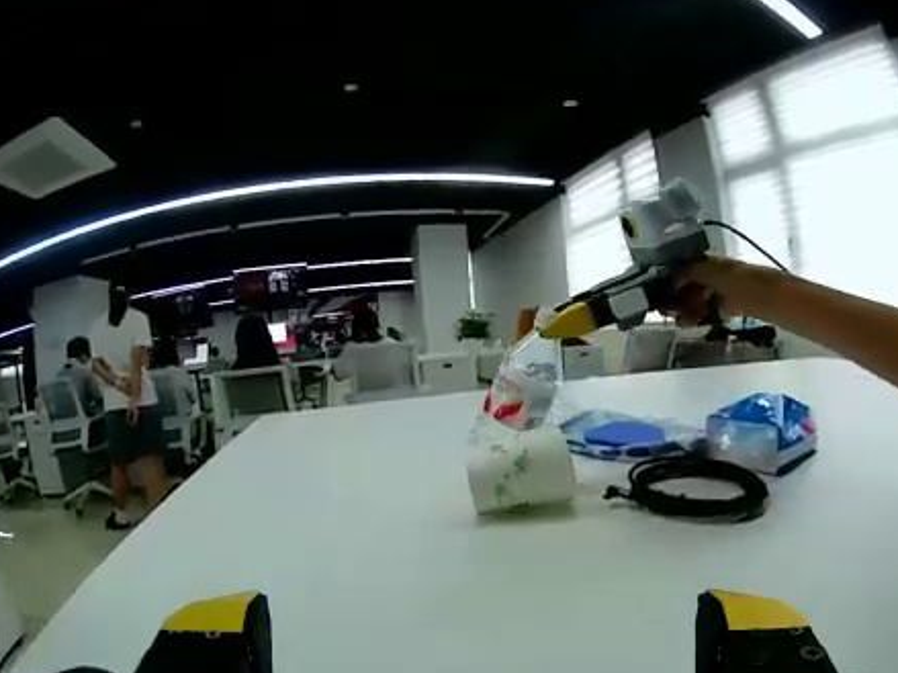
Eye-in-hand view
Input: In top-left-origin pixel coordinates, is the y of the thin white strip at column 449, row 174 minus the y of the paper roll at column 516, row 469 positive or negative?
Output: negative
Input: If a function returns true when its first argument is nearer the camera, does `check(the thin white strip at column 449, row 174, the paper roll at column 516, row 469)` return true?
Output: no
